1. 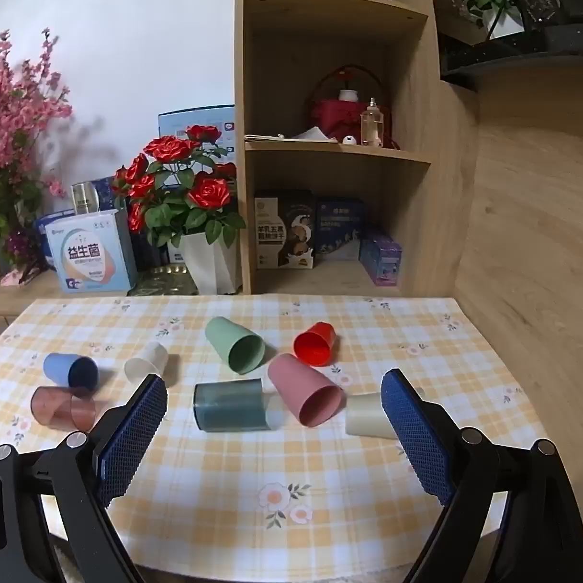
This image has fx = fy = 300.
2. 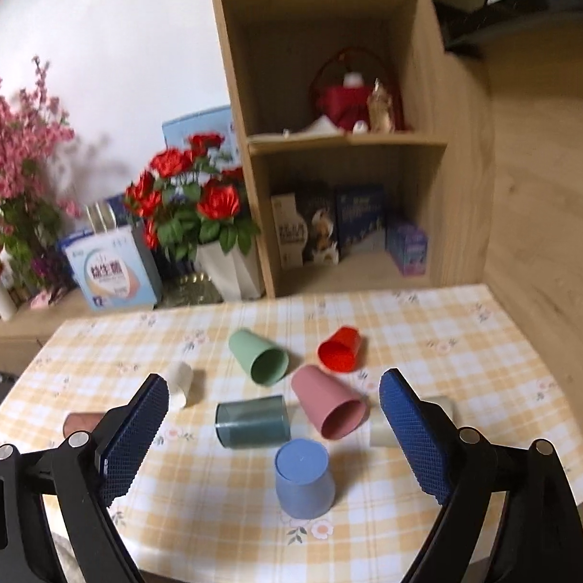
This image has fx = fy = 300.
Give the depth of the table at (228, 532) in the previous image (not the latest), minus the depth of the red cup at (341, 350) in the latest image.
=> -246 mm.
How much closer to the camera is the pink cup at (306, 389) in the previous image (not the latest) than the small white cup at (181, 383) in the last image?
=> 78 mm.
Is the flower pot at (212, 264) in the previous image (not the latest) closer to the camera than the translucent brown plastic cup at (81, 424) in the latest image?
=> No.
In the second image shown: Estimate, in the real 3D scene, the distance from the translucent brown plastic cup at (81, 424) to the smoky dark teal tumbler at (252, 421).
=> Approximately 274 mm.
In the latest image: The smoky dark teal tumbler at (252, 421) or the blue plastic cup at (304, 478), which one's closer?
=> The blue plastic cup.
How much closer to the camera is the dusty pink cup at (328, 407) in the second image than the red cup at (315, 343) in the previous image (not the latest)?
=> 169 mm.
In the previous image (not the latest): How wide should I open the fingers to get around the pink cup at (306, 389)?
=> Approximately 65 mm.
